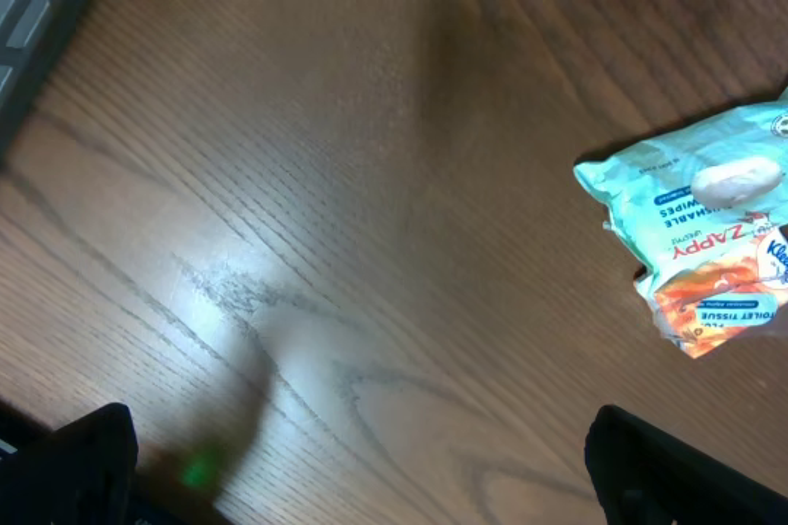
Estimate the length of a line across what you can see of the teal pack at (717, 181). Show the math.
True span ~ 6.9 cm
Edge pixels: (695, 123), (742, 243)
Apparent span = sqrt((742 - 695)**2 + (243 - 123)**2) = 129 px
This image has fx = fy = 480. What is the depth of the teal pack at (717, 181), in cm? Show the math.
Distance from the camera = focal length * true span / apparent span = 480 * 6.9 / 129 = 25.7 cm
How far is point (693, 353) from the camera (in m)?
0.272
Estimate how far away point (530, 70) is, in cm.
26.0
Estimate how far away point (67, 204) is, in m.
0.288
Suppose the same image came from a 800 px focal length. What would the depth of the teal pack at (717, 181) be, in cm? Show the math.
Distance from the camera = focal length * true span / apparent span = 800 * 6.9 / 129 = 42.8 cm
